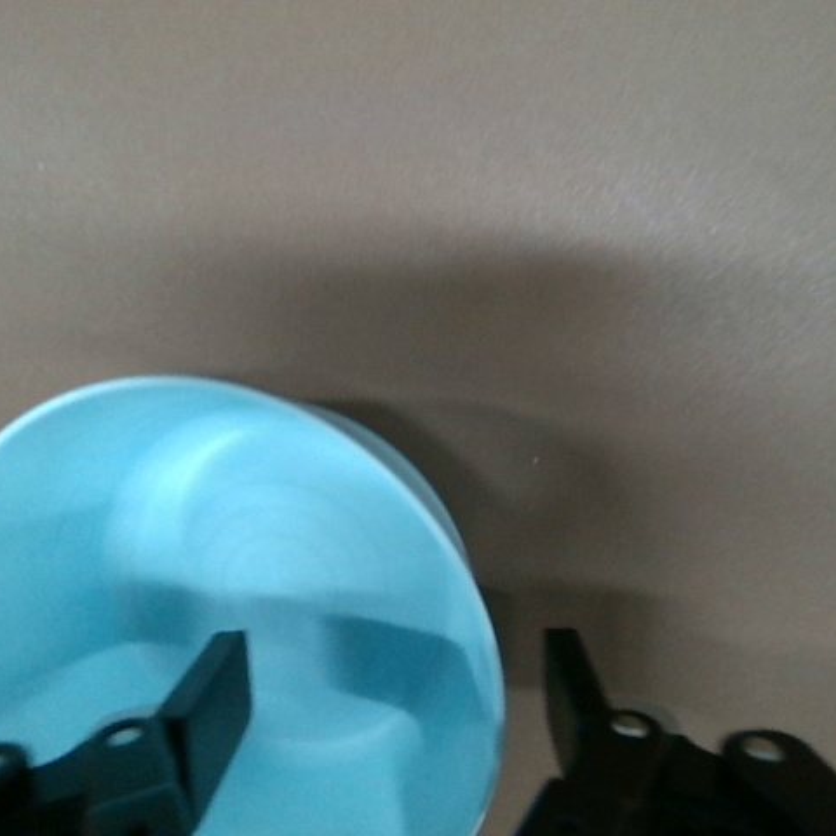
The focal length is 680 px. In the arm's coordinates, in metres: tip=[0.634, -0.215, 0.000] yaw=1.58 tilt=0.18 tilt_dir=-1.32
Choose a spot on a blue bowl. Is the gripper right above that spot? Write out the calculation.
Blue bowl: at (213, 594)
Going straight down, the gripper lands at: (399, 661)
Offset right in the picture ≈ -0.050 m
Offset up in the picture ≈ 0.014 m
Picture right, in the arm's axes = (cos(yaw), sin(yaw)) = (cos(1.58), sin(1.58)) = (-0.009, 1.000)
Picture up, in the arm's axes = (-sin(yaw), cos(yaw)) = (-1.000, -0.009)
Move = offset right × picture right + offset up × picture up = -0.050 × (-0.009, 1.000) + 0.014 × (-1.000, -0.009) = (-0.014, -0.050) m
Goal = tip + move = (0.634, -0.215) + (-0.014, -0.050) = (0.620, -0.265) m
Distance to move = √((-0.014)² + (-0.050)²) = 0.052 m
Lined up (within 0.02 m)? 0.052 ≥ 0.02, so no
